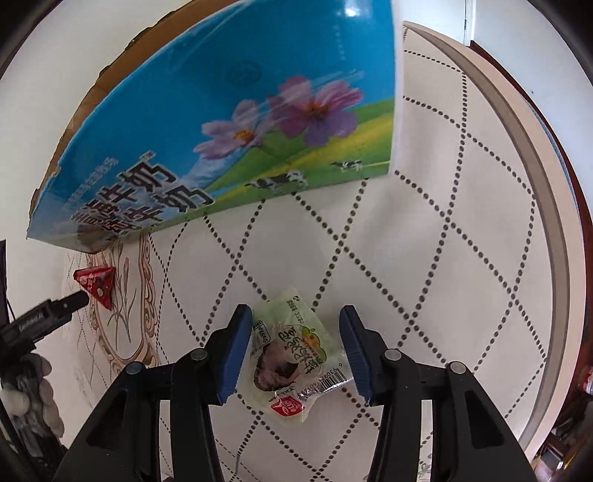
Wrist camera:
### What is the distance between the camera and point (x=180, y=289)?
0.187 metres

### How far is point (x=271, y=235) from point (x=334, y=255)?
0.048 metres

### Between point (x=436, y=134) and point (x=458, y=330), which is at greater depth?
point (x=436, y=134)

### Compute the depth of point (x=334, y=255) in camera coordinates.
0.150 metres

